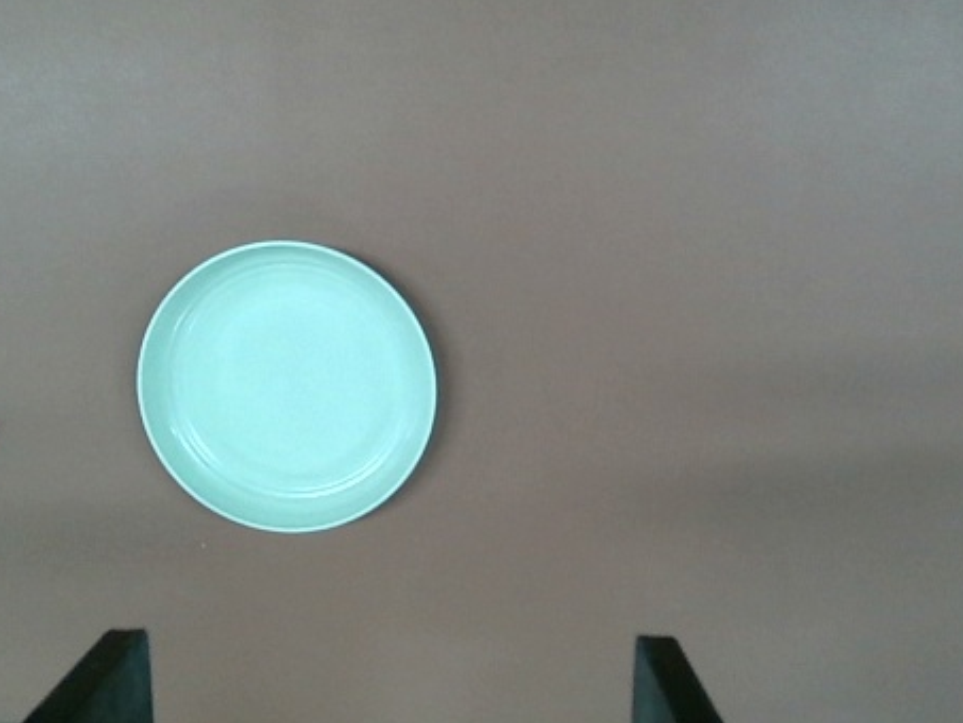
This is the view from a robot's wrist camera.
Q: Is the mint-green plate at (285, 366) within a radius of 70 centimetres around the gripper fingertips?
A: yep
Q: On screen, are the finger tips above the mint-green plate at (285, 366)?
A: nope
